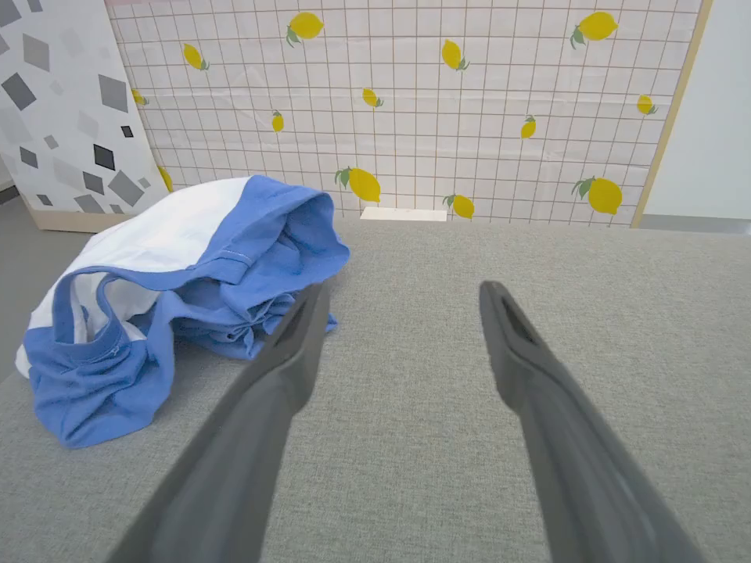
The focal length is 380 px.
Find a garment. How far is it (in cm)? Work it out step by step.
Position in the image: (181, 290)
Edges: (31, 387), (329, 198)
Size in pixels = sqrt((329 - 31)^2 + (387 - 198)^2) = 353 px
Actual size ≈ 25.8 cm
Depth = focal length * actual size / size in pixels = 380 * 25.8 / 353 = 27.8 cm
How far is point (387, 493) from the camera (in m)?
0.21
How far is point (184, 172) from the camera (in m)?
1.04
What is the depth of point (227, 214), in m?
0.32
